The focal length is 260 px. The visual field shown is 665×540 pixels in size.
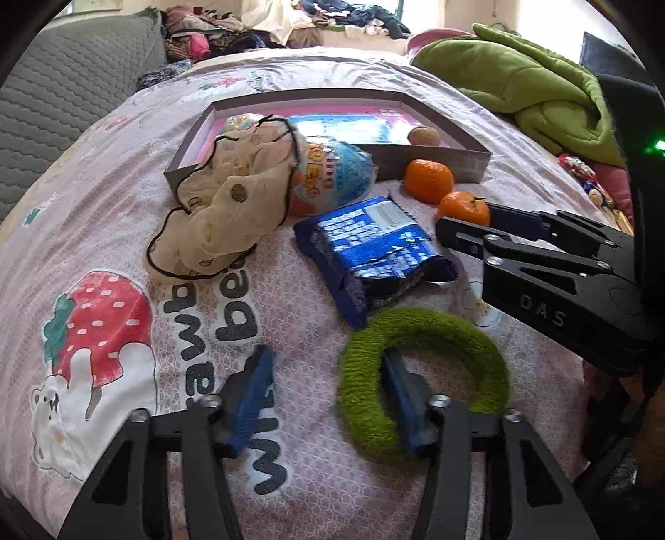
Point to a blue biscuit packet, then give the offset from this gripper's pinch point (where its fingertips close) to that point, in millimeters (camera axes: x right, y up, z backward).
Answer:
(374,249), offset (22, 52, 12)

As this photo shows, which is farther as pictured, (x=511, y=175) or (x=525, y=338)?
(x=511, y=175)

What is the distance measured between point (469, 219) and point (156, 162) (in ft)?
1.021

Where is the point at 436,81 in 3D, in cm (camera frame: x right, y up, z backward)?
(28.2, 53.3, -47.0)

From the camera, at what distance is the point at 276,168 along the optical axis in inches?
4.24

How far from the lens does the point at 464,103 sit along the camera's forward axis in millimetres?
413

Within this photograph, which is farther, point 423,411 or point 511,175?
point 511,175

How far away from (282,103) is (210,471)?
40.5 cm

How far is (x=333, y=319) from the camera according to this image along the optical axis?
12.4 cm

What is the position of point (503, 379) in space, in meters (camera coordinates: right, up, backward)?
(0.085, -0.046, -0.097)

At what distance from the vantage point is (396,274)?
0.366 feet

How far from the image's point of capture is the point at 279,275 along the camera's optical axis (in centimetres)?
13.5

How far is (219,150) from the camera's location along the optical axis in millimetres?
128

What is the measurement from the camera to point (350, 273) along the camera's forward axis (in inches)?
4.44

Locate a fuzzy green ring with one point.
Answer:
[457,337]

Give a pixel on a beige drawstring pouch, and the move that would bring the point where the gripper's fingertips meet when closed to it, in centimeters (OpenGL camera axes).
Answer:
[224, 207], offset (-4.5, 6.9, 2.8)

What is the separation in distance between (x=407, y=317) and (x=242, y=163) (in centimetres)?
11.4

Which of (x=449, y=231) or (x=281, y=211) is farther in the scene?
(x=449, y=231)

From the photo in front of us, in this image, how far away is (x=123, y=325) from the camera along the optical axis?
112 millimetres

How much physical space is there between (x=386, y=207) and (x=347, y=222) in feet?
0.085
